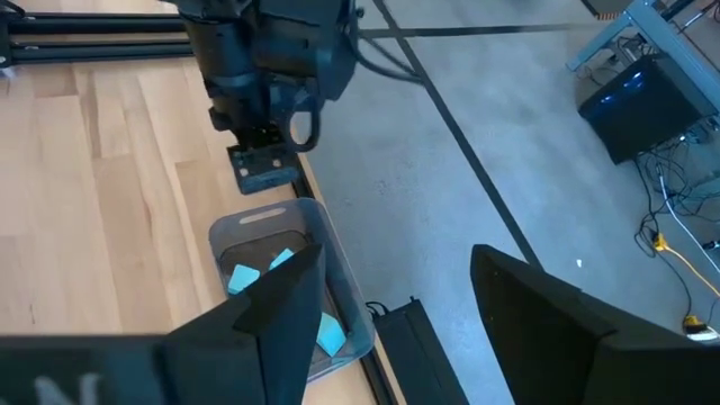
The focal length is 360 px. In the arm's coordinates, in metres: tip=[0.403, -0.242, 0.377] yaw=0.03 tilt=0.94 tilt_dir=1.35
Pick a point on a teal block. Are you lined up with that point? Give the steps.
Teal block: pixel (331, 335)
Spot straight below the gripper: (261, 378)
Error right in the picture ≈ 0.078 m
Error up in the picture ≈ 0.052 m
Picture right, in the arm's axes = (cos(yaw), sin(yaw)) = (cos(0.03), sin(0.03)) = (1.000, 0.030)
Picture up, in the arm's axes = (-sin(yaw), cos(yaw)) = (-0.030, 1.000)
Move = error right × picture right + error up × picture up = 0.078 × (1.000, 0.030) + 0.052 × (-0.030, 1.000) = (0.076, 0.054) m
New position = tip + move = (0.403, -0.242) + (0.076, 0.054) = (0.479, -0.188) m
Length of the move = √(0.076² + 0.054²) = 0.093 m
Lined up (within 0.02 m)? 0.093 ≥ 0.02, so no
